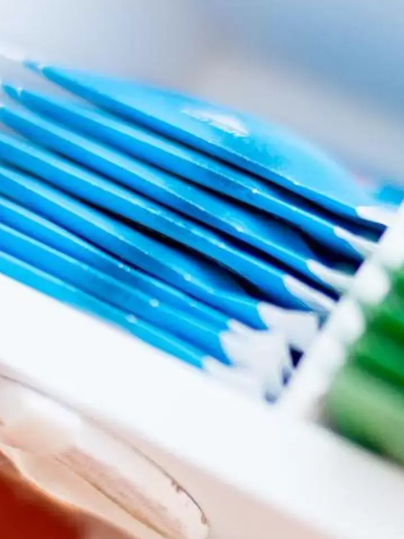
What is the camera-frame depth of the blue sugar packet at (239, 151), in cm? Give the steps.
Edge pixels: (41, 64), (385, 224)
Physical size across the line of sight ≈ 5.1 cm
Apparent size = √((385 - 41)² + (224 - 64)²) = 379 px
Focal length ≈ 2730 px
Depth = focal length · physical size / apparent size = 2730 · 5.1 / 379 = 36.7 cm
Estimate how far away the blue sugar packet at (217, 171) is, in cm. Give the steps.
Edge pixels: (19, 89), (370, 247)
Physical size across the line of sight ≈ 5.1 cm
Apparent size = √((370 - 19)² + (247 - 89)²) = 385 px
Depth = focal length · physical size / apparent size = 2730 · 5.1 / 385 = 36.2 cm
